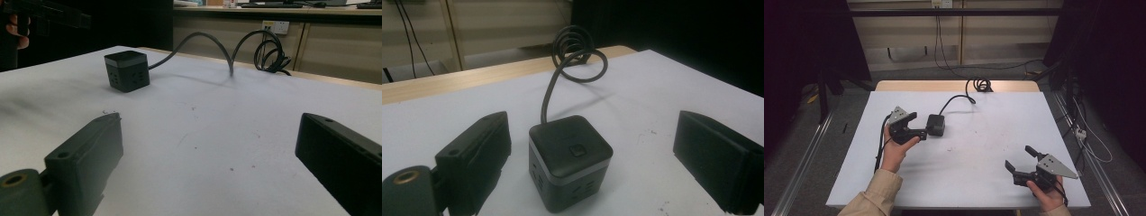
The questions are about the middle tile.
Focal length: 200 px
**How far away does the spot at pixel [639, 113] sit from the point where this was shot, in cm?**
approximately 31.9 cm

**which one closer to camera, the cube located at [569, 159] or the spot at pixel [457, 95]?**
the cube located at [569, 159]

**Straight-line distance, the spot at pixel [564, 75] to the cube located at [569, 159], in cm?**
approximately 24.1 cm

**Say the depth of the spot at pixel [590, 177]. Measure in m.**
approximately 0.166 m

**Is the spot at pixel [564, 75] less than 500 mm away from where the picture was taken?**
yep

